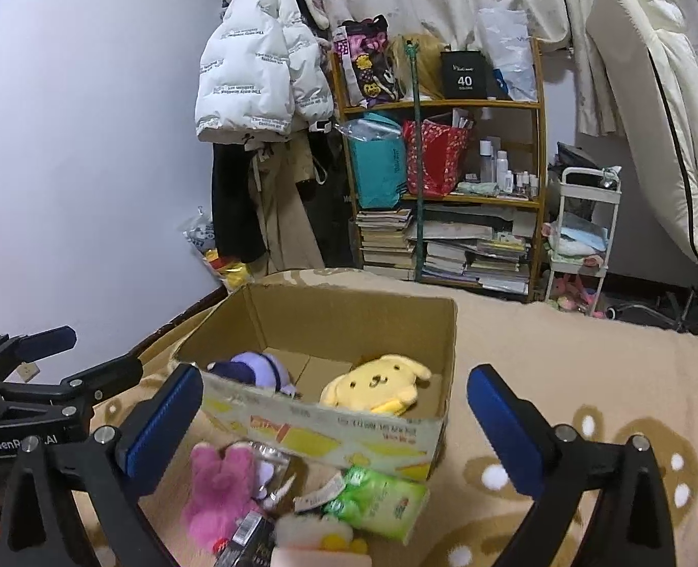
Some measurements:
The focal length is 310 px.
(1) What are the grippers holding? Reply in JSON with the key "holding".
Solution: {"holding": null}
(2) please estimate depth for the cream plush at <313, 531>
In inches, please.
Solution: 7.0
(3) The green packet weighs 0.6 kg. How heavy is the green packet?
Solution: The green packet weighs 0.6 kg.
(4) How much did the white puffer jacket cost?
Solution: Can't tell from the photo.
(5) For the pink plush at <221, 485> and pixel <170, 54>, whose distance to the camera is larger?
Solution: pixel <170, 54>
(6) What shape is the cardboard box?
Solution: The cardboard box is rectangular with an open top.
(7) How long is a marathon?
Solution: About 42.2 kilometres.
